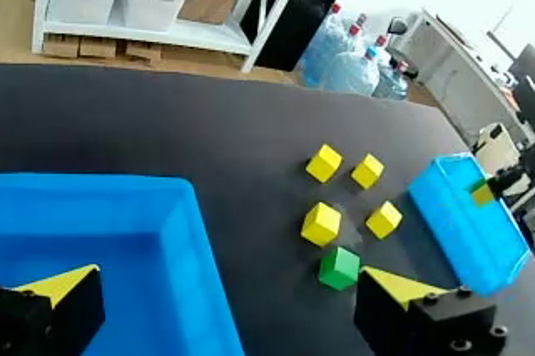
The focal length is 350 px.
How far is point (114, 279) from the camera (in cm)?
25.2
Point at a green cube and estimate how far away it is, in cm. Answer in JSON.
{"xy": [340, 266], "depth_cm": 31.7}
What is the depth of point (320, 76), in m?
1.974
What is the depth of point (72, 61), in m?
1.447
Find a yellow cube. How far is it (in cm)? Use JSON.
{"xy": [321, 221], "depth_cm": 34.7}
